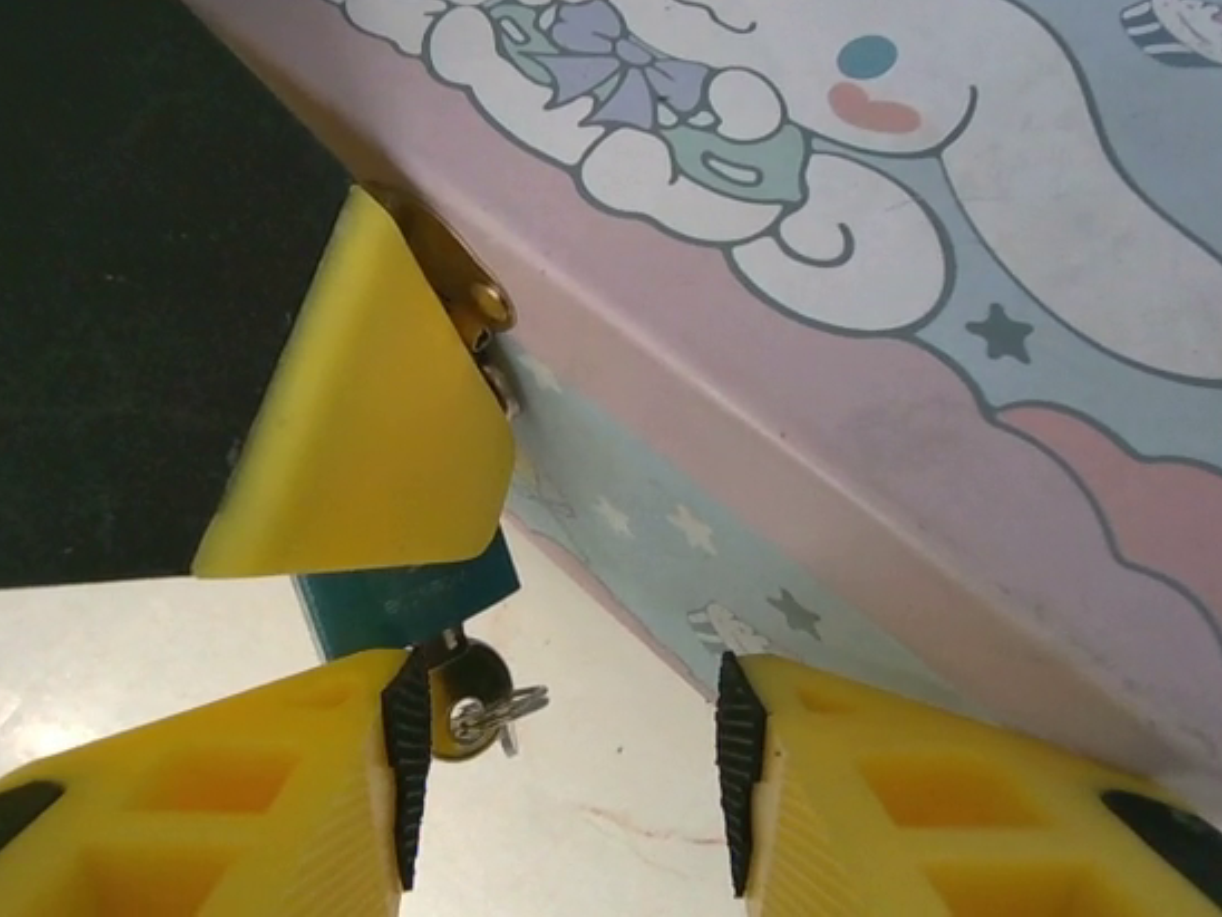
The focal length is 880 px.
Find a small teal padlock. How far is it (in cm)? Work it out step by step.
Location: (411, 601)
Edges: (308, 621), (515, 575)
Apparent size = √((515 − 308)² + (621 − 575)²) = 212 px
Actual size ≈ 2.7 cm
Depth = focal length × actual size / apparent size = 880 × 2.7 / 212 = 11.2 cm
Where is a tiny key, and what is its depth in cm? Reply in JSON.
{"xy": [473, 697], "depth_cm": 11.2}
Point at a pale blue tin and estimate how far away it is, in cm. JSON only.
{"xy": [859, 181], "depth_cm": 8.1}
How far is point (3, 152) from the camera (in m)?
0.06
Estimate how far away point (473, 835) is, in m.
0.18
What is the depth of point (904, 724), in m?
0.07
